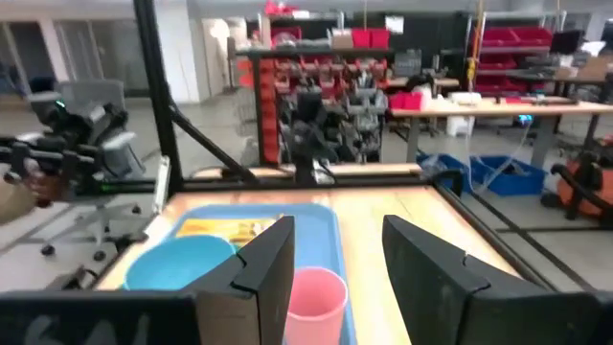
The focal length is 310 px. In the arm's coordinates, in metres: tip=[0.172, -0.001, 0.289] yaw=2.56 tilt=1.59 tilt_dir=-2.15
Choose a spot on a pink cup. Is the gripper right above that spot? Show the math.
Pink cup: pixel (318, 298)
Where the gripper would land: below the image
Gap right in the image ≈ -0.003 m
Gap up in the image ≈ 0.209 m
Image right, in the arm's axes = (cos(yaw), sin(yaw)) = (cos(2.56), sin(2.56)) = (-0.836, 0.549)
Image up, in the arm's axes = (-sin(yaw), cos(yaw)) = (-0.549, -0.836)
Move = gap right × image right + gap up × image up = -0.003 × (-0.836, 0.549) + 0.209 × (-0.549, -0.836) = (-0.112, -0.176) m
Goal = tip + move = (0.172, -0.001) + (-0.112, -0.176) = (0.060, -0.177) m
Distance to move = √((-0.112)² + (-0.176)²) = 0.209 m
Lined up (within 0.02 m)? 0.209 ≥ 0.02, so no
